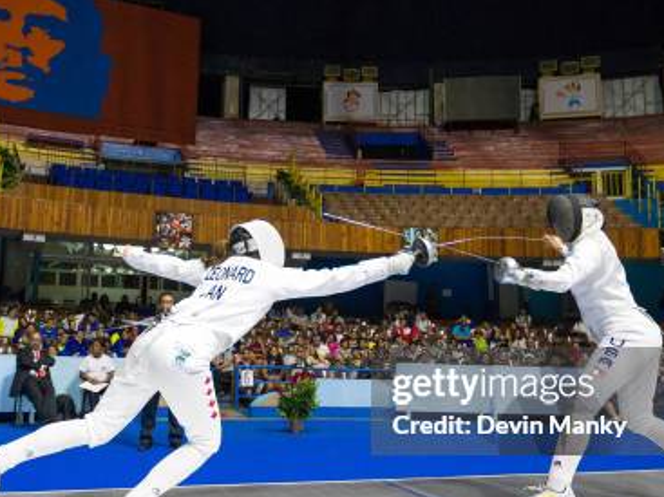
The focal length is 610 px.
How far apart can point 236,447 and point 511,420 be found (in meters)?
3.04

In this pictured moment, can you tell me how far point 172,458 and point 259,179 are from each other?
19251mm

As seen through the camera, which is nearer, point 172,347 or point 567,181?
point 172,347

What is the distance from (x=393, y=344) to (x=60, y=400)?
26.2 feet

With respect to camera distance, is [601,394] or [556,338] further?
[556,338]

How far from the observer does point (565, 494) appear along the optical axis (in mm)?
3606

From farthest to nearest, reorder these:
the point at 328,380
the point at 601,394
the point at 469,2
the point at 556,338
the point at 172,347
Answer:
the point at 469,2 > the point at 556,338 > the point at 328,380 > the point at 601,394 > the point at 172,347

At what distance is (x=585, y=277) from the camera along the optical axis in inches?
149

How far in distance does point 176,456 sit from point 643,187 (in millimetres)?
20728

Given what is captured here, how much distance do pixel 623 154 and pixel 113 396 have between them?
23.5 meters

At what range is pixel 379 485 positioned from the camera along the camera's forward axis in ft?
14.1

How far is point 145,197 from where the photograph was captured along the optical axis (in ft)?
56.7

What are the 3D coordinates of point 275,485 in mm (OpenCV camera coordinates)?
(-399, 1669, 4213)

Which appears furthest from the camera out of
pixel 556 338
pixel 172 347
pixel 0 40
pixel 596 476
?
pixel 0 40

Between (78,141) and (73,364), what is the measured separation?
14.1 meters

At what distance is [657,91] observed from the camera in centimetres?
2582

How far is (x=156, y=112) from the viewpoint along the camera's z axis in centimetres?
2273

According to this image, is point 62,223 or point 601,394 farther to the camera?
point 62,223

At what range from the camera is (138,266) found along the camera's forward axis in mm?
3669

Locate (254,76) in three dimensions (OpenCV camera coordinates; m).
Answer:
(-3.40, -7.34, 26.40)

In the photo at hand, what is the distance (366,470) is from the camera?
5.64m

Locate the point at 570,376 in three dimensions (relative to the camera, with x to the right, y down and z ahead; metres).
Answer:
(2.15, 1.18, 5.77)

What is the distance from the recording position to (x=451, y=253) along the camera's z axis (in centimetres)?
1807
